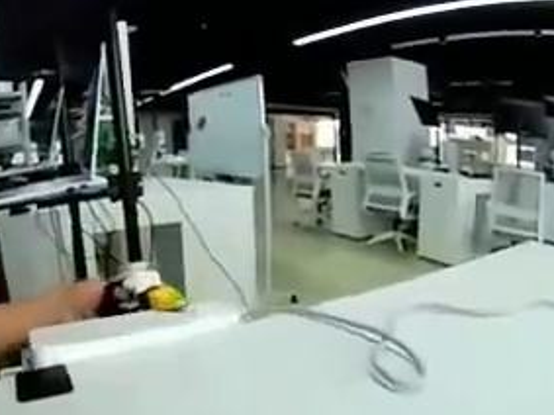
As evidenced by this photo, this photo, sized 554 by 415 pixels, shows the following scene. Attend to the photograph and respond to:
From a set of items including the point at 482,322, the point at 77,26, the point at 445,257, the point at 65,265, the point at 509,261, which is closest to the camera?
the point at 482,322

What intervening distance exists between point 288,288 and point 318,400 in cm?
250.3

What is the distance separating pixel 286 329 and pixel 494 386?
0.223 metres

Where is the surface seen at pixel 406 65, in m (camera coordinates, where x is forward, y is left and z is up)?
(5.477, -1.924, 2.040)

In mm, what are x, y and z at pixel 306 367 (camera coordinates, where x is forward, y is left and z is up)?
(344, -30, -137)

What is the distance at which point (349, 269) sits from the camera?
127.08 inches

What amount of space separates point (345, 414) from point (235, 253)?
1.750 meters

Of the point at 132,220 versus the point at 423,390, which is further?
the point at 132,220

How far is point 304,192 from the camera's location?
5.021 metres

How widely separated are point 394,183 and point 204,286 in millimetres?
2444

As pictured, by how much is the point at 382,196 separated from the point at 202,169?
183.4 centimetres

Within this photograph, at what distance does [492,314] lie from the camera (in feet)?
1.551

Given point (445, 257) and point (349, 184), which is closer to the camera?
point (445, 257)

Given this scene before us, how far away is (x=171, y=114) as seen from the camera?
15.949 ft

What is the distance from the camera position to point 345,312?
47.3 cm

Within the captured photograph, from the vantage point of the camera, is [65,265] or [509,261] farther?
[65,265]

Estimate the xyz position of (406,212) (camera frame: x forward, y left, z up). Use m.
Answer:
(3.697, -1.201, -0.005)

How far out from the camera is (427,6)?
12.340ft

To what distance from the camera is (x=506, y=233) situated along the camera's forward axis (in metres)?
3.141

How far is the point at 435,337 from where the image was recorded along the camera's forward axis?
0.409 m

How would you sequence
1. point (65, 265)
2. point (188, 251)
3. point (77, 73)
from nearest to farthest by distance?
1. point (77, 73)
2. point (65, 265)
3. point (188, 251)

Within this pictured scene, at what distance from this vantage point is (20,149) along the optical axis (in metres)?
3.838

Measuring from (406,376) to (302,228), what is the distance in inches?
177.86
